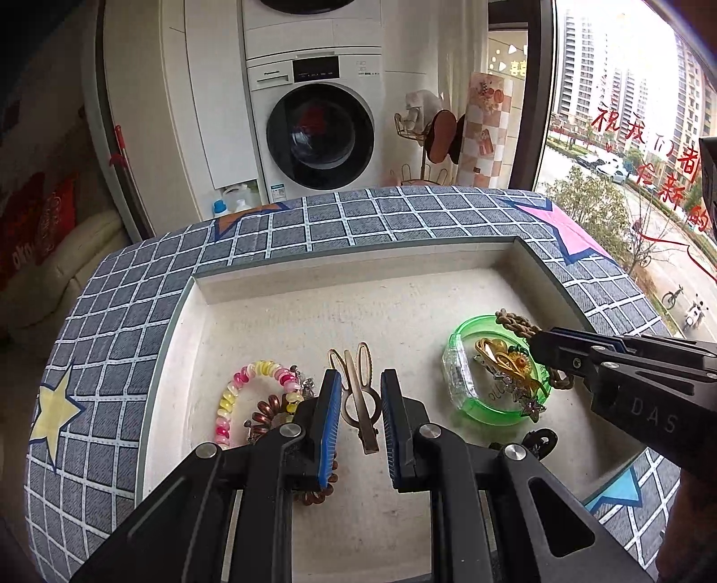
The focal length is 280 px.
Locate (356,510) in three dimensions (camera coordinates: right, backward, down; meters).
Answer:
(-0.003, -0.114, 0.104)

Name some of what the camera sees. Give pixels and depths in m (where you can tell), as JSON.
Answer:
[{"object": "bronze hair clip", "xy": [359, 395], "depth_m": 0.126}, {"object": "window", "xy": [628, 135]}, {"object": "gold hair clip", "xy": [502, 359], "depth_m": 0.141}, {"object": "washing machine", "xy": [318, 130], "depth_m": 0.999}, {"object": "beige tray", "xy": [278, 314], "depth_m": 0.209}, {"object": "brown coil hair tie", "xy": [269, 415]}]

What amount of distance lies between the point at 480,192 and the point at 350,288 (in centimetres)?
28.2

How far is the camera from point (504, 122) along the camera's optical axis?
2.384 ft

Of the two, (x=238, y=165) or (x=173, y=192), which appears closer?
(x=173, y=192)

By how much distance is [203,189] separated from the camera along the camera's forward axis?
1.015 metres

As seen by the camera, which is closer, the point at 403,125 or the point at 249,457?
the point at 249,457

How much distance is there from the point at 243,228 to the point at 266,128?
1.033m

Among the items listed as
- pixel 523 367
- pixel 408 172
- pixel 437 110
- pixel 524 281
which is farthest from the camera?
pixel 408 172

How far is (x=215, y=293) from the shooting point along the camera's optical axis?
212mm

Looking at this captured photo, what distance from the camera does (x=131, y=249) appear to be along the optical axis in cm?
31.0

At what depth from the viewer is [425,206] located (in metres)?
0.334

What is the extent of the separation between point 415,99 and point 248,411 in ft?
4.276

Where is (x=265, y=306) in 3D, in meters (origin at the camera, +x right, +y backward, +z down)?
(-0.078, -0.214, 0.000)

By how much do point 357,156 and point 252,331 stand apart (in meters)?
1.053

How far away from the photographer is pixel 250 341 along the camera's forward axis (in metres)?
0.193

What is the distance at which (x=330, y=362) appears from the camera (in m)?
0.166

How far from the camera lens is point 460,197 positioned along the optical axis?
349mm
